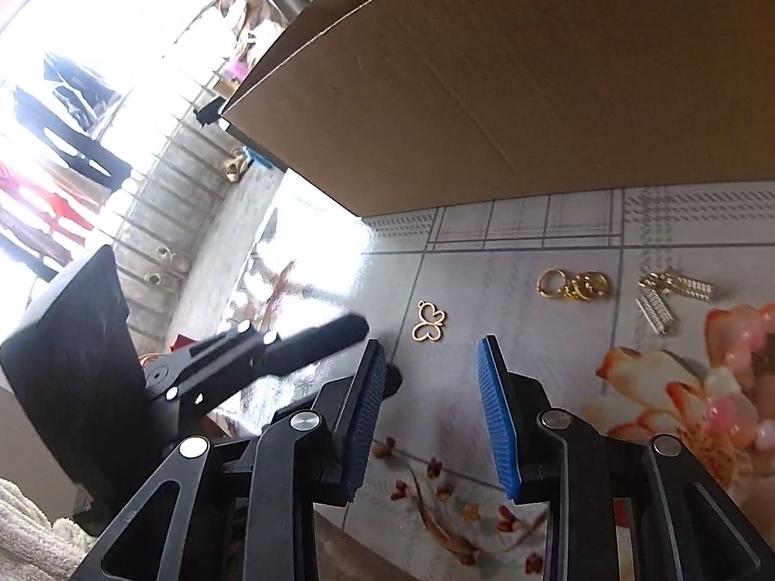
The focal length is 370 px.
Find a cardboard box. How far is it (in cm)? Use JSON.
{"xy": [557, 36], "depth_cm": 9.0}
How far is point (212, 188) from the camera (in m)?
2.161
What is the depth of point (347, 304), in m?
0.223
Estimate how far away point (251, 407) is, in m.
0.236
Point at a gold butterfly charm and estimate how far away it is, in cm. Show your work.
Position in the image: (429, 328)
Opposite edges: (425, 340), (434, 304)
Size in pixels = √((434 − 425)² + (340 − 304)²) = 37 px
True size ≈ 1.8 cm
Distance = focal length × true size ÷ size in pixels = 370 × 1.8 ÷ 37 = 18.0 cm
